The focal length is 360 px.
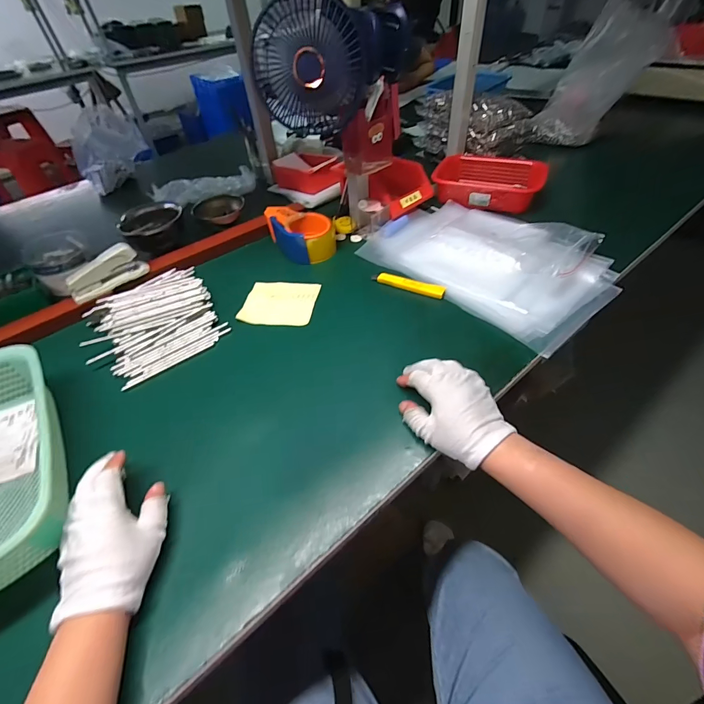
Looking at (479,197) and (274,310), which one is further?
(479,197)

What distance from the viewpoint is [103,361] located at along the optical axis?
525 millimetres

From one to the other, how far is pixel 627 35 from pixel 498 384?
2.948 ft

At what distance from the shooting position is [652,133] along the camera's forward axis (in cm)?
124.5

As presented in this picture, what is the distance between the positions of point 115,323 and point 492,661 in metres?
0.693

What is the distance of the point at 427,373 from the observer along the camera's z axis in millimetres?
425

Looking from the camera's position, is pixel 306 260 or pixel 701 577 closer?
pixel 701 577

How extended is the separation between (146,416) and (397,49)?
613 millimetres

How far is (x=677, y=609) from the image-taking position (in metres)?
0.274

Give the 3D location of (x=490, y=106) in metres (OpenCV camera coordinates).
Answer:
(0.301, -0.533, 0.783)

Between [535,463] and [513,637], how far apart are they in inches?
10.63

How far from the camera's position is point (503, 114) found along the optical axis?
0.777 metres

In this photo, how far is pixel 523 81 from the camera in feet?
4.303

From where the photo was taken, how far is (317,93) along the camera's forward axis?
521 millimetres

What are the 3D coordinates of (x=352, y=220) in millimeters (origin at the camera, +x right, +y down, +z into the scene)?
(0, -262, 720)

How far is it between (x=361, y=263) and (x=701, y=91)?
1223mm

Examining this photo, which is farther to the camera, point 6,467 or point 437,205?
point 437,205

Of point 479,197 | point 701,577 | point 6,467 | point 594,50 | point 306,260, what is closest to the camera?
point 701,577

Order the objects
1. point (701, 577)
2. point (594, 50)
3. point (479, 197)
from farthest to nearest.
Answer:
1. point (594, 50)
2. point (479, 197)
3. point (701, 577)

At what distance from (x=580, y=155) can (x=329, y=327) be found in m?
0.857

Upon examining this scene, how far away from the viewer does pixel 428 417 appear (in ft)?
1.306

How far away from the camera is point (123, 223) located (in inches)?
27.85

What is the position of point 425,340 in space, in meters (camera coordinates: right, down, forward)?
(0.111, -0.018, 0.549)
